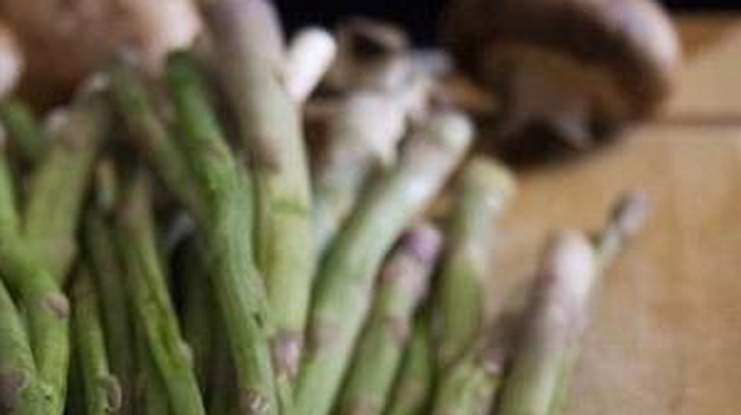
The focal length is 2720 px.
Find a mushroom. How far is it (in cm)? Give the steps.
Pixel: (561, 48)
Opposite edges: (445, 11), (673, 82)
Size in pixels = √((673 - 445)² + (82 - 11)²) = 239 px
Physical size ≈ 5.9 cm
Depth = focal length × physical size / size in pixels = 2720 × 5.9 / 239 = 67.1 cm
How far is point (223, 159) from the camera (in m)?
0.586
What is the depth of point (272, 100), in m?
0.604
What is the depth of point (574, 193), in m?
0.668
